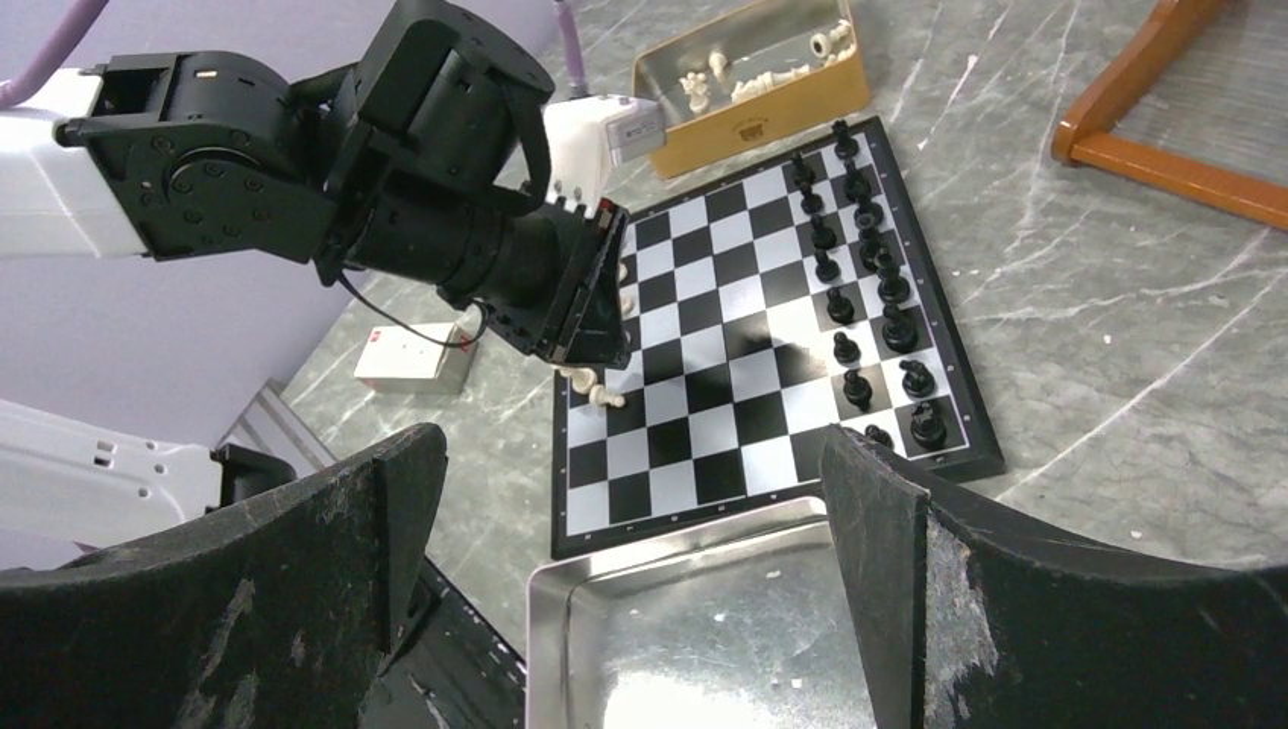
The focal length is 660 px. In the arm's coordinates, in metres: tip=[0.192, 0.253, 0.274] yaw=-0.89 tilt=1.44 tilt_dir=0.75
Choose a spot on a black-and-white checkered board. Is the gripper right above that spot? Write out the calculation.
Black-and-white checkered board: at (678, 459)
Going straight down, the gripper lands at: (864, 631)
Offset right in the image ≈ -0.099 m
Offset up in the image ≈ 0.111 m
Image right, in the arm's axes = (cos(yaw), sin(yaw)) = (cos(-0.89), sin(-0.89)) = (0.629, -0.777)
Image up, in the arm's axes = (-sin(yaw), cos(yaw)) = (0.777, 0.629)
Move = offset right × image right + offset up × image up = -0.099 × (0.629, -0.777) + 0.111 × (0.777, 0.629) = (0.024, 0.147) m
Goal = tip + move = (0.192, 0.253) + (0.024, 0.147) = (0.216, 0.400) m
Length of the move = √(0.024² + 0.147²) = 0.149 m
Lined up (within 0.02 m)? 0.149 ≥ 0.02, so no
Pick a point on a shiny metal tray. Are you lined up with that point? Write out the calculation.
Shiny metal tray: at (690, 631)
Going straight down, the gripper lands at: (864, 631)
Offset right in the image ≈ -0.100 m
Offset up in the image ≈ 0.008 m
Image right, in the arm's axes = (cos(yaw), sin(yaw)) = (cos(-0.89), sin(-0.89)) = (0.629, -0.777)
Image up, in the arm's axes = (-sin(yaw), cos(yaw)) = (0.777, 0.629)
Move = offset right × image right + offset up × image up = -0.100 × (0.629, -0.777) + 0.008 × (0.777, 0.629) = (-0.057, 0.083) m
Goal = tip + move = (0.192, 0.253) + (-0.057, 0.083) = (0.135, 0.336) m
Length of the move = √((-0.057)² + 0.083²) = 0.101 m
Lined up (within 0.02 m)? 0.101 ≥ 0.02, so no
